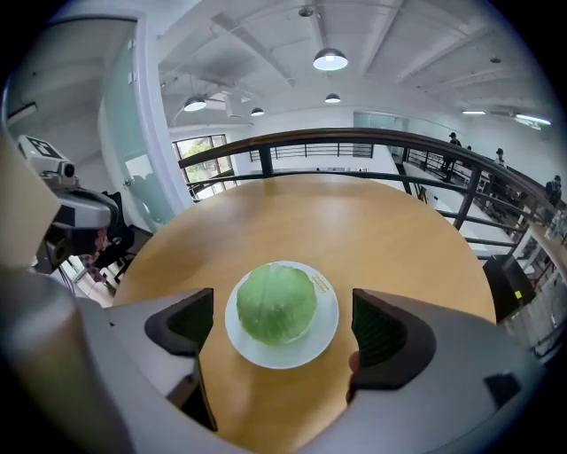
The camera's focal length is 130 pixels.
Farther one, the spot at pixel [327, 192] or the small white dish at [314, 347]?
the spot at pixel [327, 192]
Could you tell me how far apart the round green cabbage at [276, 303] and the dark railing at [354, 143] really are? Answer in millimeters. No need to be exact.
751mm
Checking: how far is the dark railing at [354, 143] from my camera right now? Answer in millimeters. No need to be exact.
563mm
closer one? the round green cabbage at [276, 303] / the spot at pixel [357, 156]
the round green cabbage at [276, 303]
